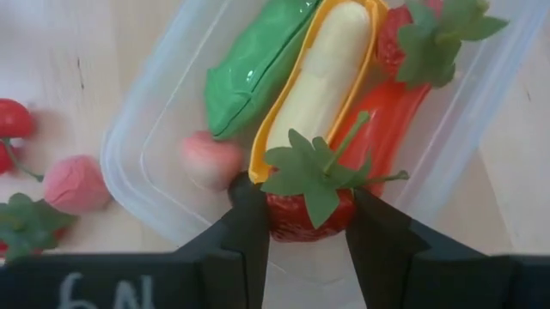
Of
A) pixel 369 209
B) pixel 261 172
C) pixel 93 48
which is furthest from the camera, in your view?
pixel 93 48

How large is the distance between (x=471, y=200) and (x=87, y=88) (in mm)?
234

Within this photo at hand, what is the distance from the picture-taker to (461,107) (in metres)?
0.149

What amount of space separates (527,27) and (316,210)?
0.163m

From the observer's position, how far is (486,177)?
14.5 cm

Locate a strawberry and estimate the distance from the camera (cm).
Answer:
(309, 193), 9.3 cm

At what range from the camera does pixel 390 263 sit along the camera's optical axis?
0.218ft

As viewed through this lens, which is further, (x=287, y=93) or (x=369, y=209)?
(x=287, y=93)

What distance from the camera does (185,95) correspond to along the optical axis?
169 mm

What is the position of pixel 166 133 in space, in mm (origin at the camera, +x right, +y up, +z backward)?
(-65, 12, -167)

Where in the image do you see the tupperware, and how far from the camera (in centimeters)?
(143,172), 16.6 centimeters

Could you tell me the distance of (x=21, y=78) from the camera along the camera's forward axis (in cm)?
18.3

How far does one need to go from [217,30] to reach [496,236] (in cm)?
19.2

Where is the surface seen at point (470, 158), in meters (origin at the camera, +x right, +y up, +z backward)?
(0.104, -0.002, -0.147)

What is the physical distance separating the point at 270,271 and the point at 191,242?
0.100 m

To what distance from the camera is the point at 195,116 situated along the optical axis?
167 millimetres

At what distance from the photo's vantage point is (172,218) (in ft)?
0.528

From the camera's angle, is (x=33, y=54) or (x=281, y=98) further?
(x=33, y=54)

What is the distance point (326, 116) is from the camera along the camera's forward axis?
0.415 feet
